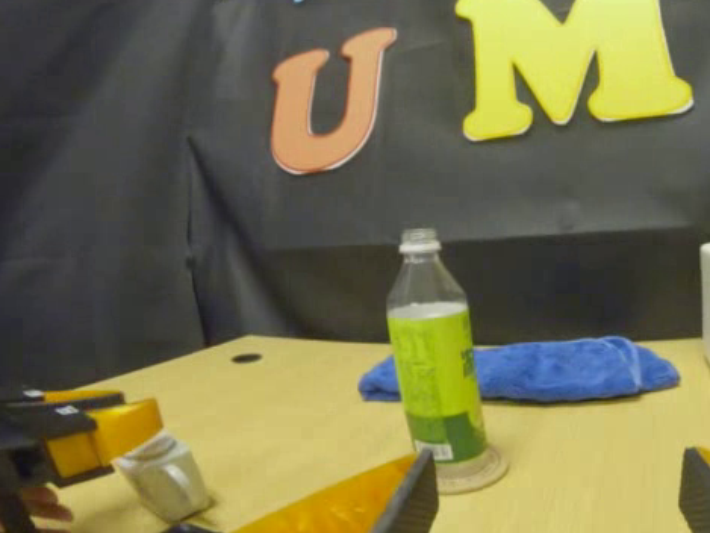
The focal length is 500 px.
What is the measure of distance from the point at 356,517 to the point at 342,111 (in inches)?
34.49

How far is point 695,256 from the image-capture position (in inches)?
19.88

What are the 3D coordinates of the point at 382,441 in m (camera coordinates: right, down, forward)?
(0.014, 0.191, 0.450)

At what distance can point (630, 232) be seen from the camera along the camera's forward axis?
55.1 centimetres

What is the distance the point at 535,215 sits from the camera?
2.100 feet

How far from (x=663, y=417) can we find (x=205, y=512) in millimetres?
423

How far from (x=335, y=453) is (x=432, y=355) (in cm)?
18.0

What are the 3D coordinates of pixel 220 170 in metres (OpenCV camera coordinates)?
(-0.341, -0.245, 1.125)

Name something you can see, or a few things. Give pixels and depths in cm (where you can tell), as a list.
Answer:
- teapot (167, 476)
- blue towel (526, 370): 53.0 cm

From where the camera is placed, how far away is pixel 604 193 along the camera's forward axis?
22.57 inches

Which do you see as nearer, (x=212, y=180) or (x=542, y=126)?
(x=542, y=126)

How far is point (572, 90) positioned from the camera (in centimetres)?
59.7

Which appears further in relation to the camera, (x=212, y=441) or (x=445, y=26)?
(x=445, y=26)

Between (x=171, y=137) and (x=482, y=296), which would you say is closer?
(x=482, y=296)

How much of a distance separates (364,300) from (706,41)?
2.368ft

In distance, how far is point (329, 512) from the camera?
11.1cm

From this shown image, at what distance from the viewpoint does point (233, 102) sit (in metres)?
1.139

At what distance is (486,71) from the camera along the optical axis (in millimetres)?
690
